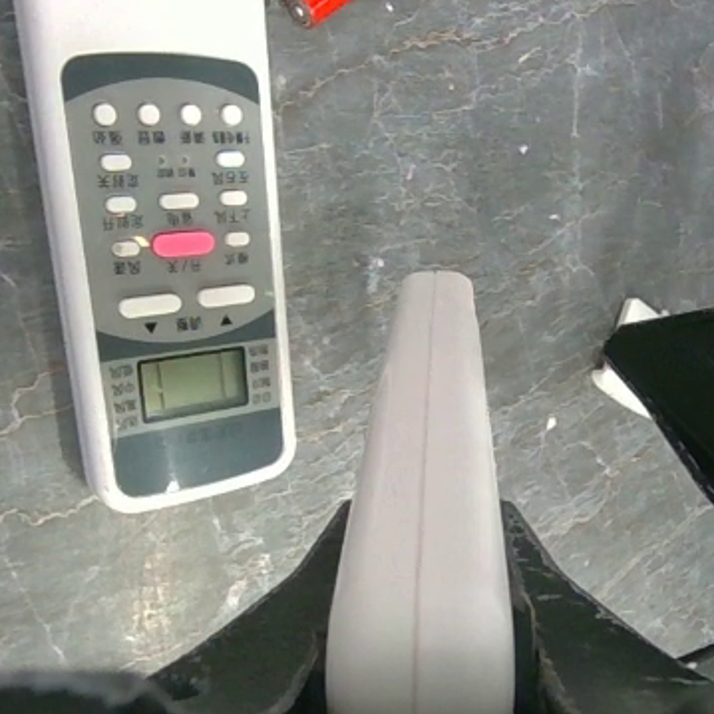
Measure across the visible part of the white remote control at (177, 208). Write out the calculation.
Physical span: about 5.3 cm
Edges: (48, 227), (275, 195)
Span in the image = sqrt((275 - 48)^2 + (227 - 195)^2) = 229 px
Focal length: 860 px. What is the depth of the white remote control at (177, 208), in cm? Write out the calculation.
Distance = focal length * physical span / span in the image = 860 * 5.3 / 229 = 19.9 cm
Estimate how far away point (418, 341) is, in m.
0.145
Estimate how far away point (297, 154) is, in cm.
23.1
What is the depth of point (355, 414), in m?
0.261
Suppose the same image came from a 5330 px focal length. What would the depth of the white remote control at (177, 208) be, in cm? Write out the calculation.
Distance = focal length * physical span / span in the image = 5330 * 5.3 / 229 = 123.4 cm
